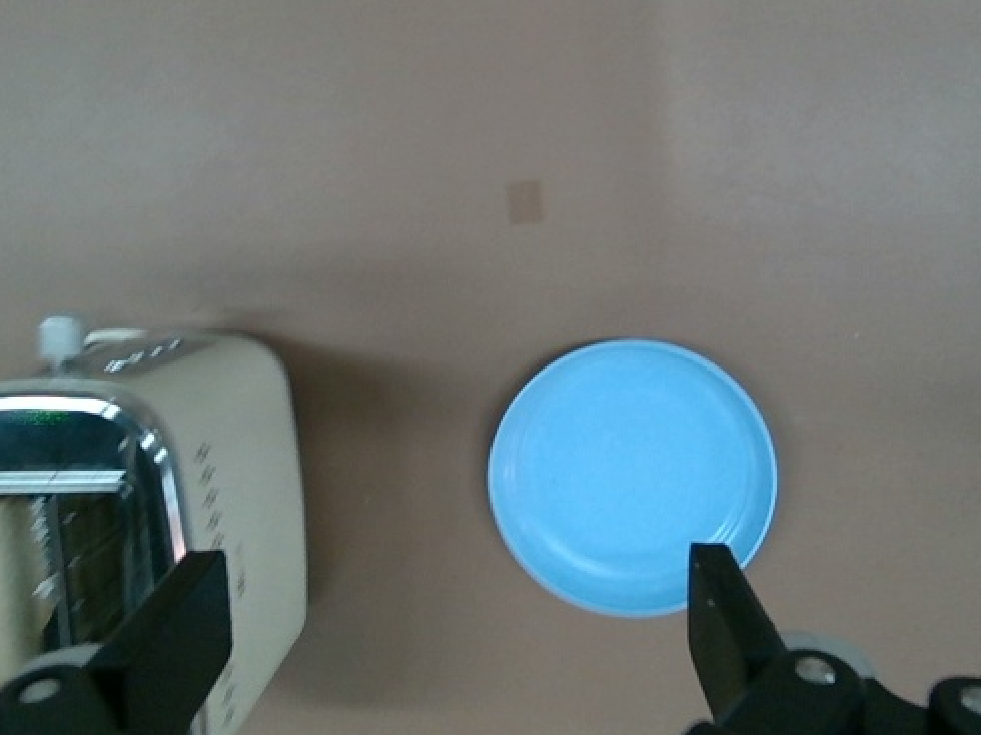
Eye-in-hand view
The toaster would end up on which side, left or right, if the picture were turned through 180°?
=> right
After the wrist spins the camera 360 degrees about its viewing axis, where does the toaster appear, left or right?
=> left
